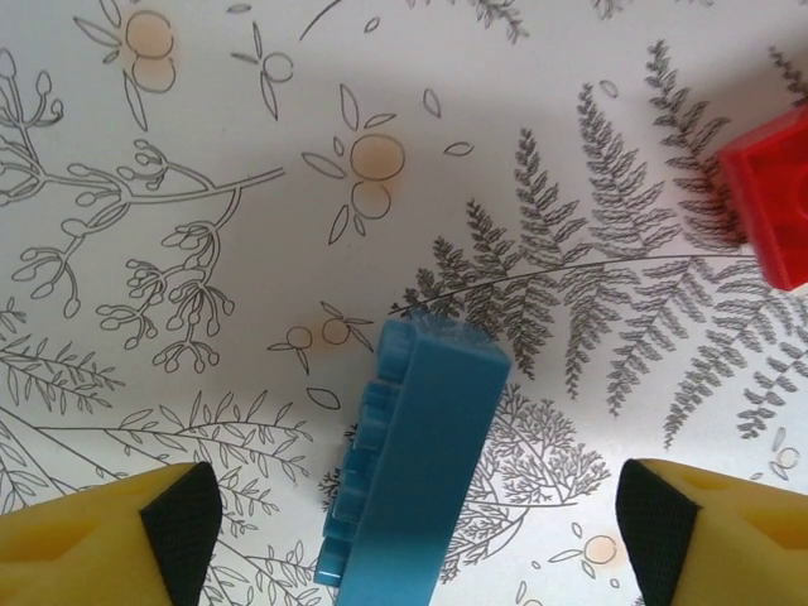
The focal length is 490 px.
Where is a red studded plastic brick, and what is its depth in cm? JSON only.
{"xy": [772, 191], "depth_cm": 10.1}
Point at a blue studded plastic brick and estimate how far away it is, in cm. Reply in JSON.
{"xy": [417, 460], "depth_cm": 9.6}
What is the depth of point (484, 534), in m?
0.13
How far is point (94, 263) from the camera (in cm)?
11.7
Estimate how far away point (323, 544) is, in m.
0.11
